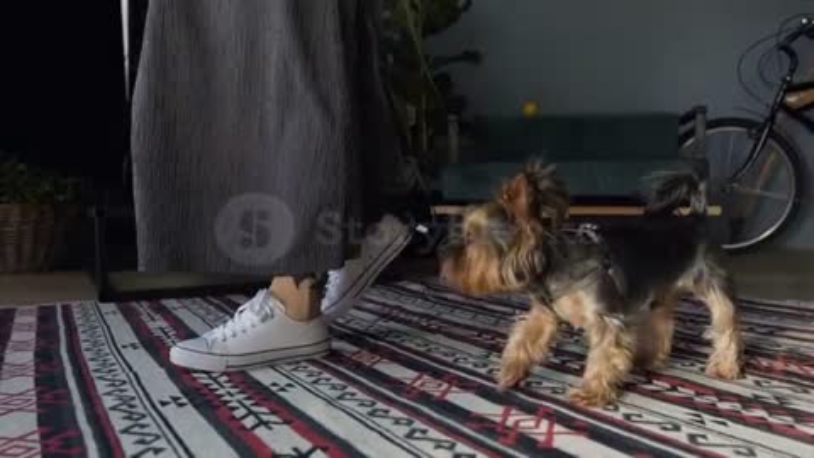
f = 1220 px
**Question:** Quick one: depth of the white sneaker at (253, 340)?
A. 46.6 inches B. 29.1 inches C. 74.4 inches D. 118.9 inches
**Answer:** C.

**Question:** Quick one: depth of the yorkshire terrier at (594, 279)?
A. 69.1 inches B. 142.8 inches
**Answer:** A.

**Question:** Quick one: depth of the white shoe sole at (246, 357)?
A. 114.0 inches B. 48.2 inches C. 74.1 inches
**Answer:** C.

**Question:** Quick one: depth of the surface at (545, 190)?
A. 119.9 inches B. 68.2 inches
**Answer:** B.

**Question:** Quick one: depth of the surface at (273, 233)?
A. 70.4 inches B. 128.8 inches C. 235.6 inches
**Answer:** A.

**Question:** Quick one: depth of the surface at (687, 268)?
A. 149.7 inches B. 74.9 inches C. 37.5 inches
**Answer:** B.

